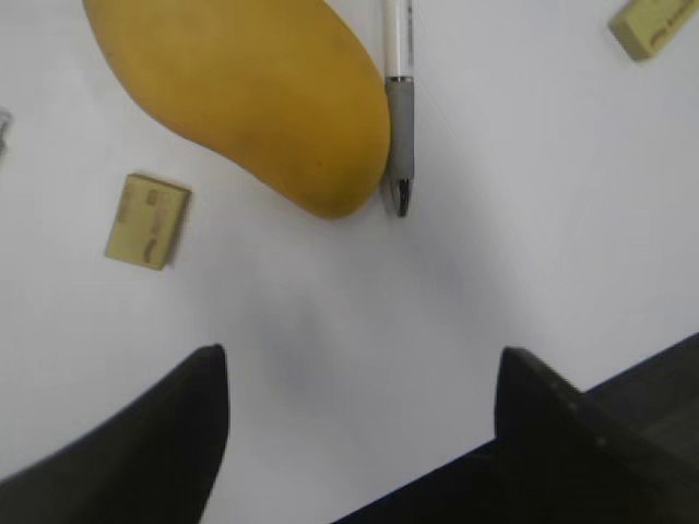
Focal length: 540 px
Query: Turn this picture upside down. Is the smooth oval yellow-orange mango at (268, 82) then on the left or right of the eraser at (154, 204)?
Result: left
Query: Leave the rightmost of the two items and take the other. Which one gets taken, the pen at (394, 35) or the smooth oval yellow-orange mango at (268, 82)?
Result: the smooth oval yellow-orange mango
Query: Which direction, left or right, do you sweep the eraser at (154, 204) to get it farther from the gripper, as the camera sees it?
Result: left
